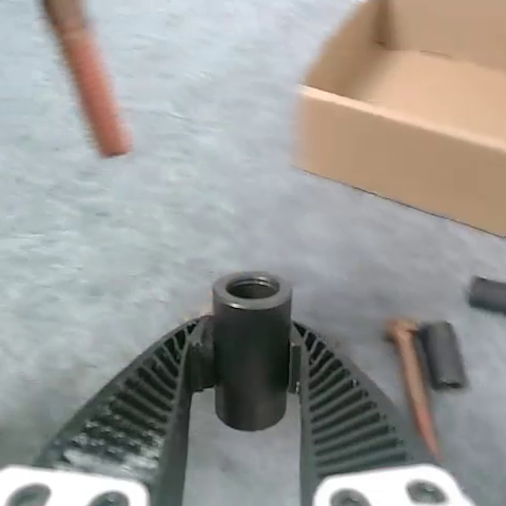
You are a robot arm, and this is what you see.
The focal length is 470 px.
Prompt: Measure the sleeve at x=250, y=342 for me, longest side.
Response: In real life, the sleeve at x=250, y=342 is about 4.2 cm long.

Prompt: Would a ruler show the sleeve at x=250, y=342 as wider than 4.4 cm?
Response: no

